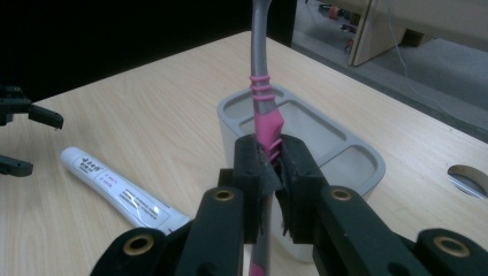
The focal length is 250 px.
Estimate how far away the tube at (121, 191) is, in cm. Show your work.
Physical size: about 3.0 cm
Opposite edges: (113, 205), (128, 181)
Size in pixels = sqrt((128 - 113)^2 + (205 - 181)^2) = 28 px
Distance = focal length * physical size / size in pixels = 250 * 3.0 / 28 = 26.8 cm
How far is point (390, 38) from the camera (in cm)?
164.9
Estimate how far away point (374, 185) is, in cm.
17.5
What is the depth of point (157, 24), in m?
0.87
